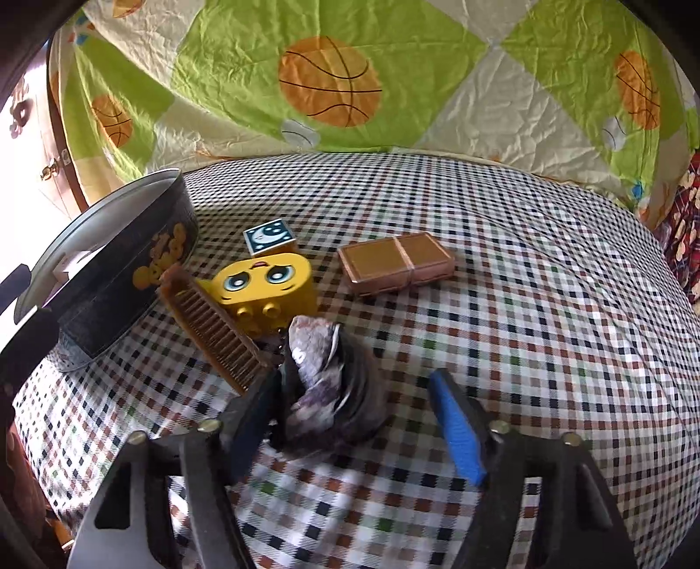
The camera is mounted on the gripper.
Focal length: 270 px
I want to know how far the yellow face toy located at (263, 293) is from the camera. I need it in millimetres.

140 mm

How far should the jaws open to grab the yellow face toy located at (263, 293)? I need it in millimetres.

52 mm

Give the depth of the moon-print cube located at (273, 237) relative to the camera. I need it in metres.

0.178 m

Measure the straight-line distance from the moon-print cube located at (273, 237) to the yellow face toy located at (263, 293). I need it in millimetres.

55 mm

